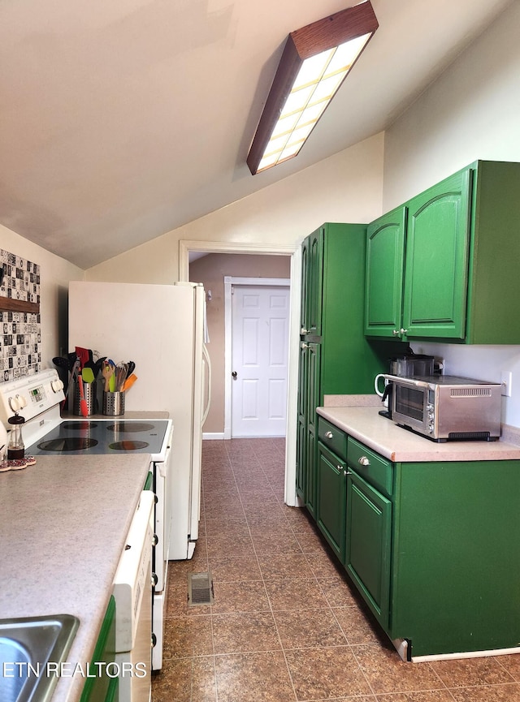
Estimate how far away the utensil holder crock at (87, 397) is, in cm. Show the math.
Edges: (77, 379), (77, 416)
True span ≈ 20.2 cm
Span in the image = 416 - 379 = 37 px
Focal length ≈ 450 px
Distance = focal length * true span / span in the image = 450 * 20.2 / 37 = 245.7 cm
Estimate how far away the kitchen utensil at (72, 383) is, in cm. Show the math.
Edges: (77, 358), (63, 408)
True span ≈ 28.2 cm
Span in the image = sqrt((77 - 63)^2 + (408 - 358)^2) = 52 px
Distance = focal length * true span / span in the image = 450 * 28.2 / 52 = 244.0 cm
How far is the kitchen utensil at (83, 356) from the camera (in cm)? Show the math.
Edges: (76, 346), (82, 369)
True span ≈ 13.3 cm
Span in the image = sqrt((82 - 76)^2 + (369 - 346)^2) = 24 px
Distance = focal length * true span / span in the image = 450 * 13.3 / 24 = 249.4 cm
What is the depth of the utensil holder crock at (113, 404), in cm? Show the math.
Edges: (113, 392), (113, 416)
True span ≈ 13.7 cm
Span in the image = 416 - 392 = 24 px
Distance = focal length * true span / span in the image = 450 * 13.7 / 24 = 256.9 cm
